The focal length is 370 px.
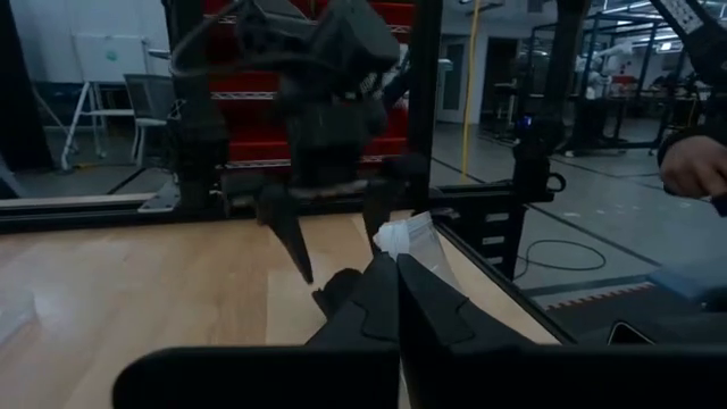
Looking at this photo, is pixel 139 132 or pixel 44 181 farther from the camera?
pixel 44 181

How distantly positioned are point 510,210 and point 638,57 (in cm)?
543.9

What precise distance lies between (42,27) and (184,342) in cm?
486.2

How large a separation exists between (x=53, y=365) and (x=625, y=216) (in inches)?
139.59

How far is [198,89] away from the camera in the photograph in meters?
0.52

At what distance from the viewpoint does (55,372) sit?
0.27 metres

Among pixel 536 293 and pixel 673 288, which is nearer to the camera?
pixel 673 288

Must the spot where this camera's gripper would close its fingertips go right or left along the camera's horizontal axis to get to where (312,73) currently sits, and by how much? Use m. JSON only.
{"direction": "left", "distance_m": 0.056}

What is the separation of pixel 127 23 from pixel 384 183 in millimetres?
4672

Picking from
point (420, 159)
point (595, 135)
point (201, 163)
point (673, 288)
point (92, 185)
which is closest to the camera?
point (420, 159)

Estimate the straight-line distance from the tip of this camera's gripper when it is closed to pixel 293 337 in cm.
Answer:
23.9

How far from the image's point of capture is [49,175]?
350.9 cm

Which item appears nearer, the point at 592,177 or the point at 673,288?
the point at 673,288

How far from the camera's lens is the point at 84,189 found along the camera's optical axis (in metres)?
3.11

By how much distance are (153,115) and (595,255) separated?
3.17 metres

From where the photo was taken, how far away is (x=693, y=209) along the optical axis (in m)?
3.13

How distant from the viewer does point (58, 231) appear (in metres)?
0.53

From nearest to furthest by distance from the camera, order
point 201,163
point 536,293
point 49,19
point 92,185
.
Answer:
point 201,163, point 536,293, point 92,185, point 49,19

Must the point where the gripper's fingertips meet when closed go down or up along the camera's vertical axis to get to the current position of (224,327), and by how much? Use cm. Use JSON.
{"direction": "down", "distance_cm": 8.8}

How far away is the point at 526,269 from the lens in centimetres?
205.5

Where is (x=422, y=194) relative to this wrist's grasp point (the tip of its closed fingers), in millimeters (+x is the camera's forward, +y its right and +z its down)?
(525, 86, -41)

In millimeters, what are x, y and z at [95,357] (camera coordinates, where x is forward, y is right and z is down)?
(288, -214, 119)

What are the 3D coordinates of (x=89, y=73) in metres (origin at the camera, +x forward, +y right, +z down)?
(3.802, -2.890, -1.404)

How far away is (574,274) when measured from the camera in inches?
79.52

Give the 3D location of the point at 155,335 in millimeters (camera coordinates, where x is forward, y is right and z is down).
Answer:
(315, -182, 111)

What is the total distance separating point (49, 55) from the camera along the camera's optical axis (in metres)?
3.67

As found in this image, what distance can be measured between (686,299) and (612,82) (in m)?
5.13
